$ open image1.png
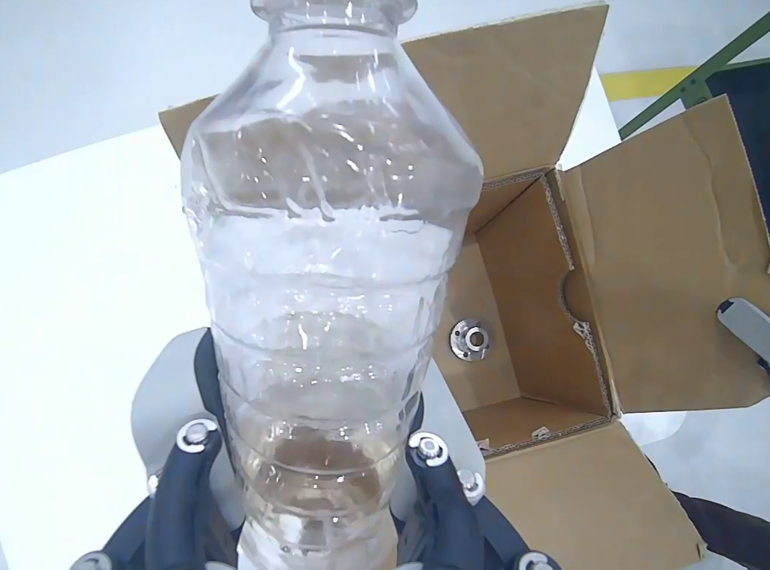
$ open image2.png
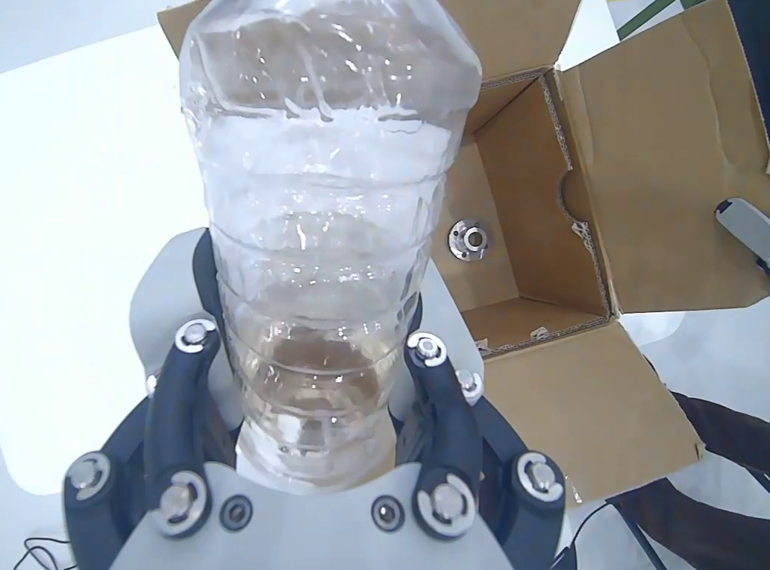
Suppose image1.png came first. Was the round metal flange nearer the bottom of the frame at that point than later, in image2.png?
Yes

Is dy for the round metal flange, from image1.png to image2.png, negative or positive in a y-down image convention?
Negative

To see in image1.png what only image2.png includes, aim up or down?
Down

